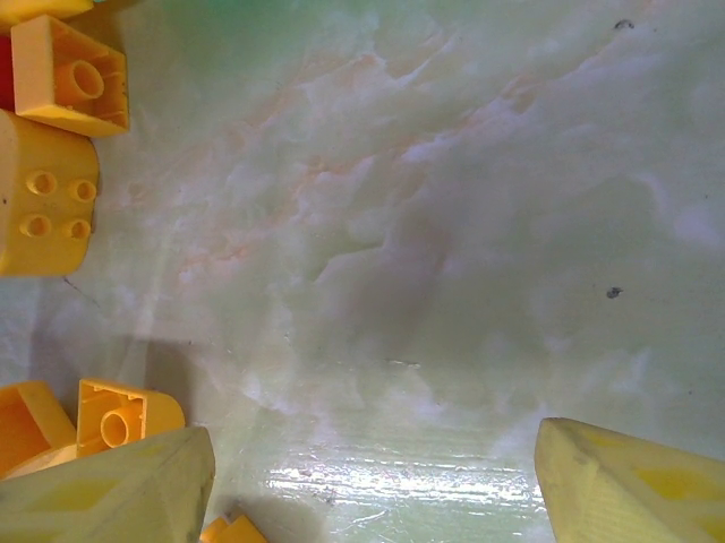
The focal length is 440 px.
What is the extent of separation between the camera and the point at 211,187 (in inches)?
6.44

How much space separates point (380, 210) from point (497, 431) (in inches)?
2.99

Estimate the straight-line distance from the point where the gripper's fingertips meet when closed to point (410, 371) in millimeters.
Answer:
47

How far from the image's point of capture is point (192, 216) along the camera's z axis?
0.167 m

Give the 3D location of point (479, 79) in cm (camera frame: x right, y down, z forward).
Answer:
(3.4, -5.7, 13.0)

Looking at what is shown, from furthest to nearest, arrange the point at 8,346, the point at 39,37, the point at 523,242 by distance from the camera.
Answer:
the point at 8,346 > the point at 39,37 > the point at 523,242

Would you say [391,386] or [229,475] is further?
[229,475]

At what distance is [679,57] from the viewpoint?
0.113 metres

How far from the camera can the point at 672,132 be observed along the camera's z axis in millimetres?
114

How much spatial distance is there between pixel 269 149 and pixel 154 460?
0.362 feet

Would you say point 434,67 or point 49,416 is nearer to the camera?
point 434,67

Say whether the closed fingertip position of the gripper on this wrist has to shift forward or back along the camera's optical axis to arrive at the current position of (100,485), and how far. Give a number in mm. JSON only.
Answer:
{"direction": "back", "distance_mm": 23}

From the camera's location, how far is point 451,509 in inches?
5.30

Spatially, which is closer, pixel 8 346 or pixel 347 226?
pixel 347 226

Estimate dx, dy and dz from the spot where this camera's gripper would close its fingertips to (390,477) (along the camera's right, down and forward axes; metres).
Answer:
(0.006, 0.030, 0.048)

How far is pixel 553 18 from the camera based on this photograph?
123mm

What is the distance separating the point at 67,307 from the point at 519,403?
187 mm

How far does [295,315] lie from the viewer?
152mm

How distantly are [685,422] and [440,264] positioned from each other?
0.077 metres

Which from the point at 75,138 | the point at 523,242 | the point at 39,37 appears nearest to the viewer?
the point at 523,242

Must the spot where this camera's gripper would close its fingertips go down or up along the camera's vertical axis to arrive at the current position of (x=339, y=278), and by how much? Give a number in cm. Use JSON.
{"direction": "up", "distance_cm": 3.4}

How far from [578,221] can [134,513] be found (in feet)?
0.394

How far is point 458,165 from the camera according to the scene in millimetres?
133

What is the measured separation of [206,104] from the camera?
16.4cm

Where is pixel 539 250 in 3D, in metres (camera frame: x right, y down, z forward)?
(0.049, -0.006, 0.125)

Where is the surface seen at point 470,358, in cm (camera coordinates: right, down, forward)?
(3.1, 2.6, 13.2)

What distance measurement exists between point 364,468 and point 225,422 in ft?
0.181
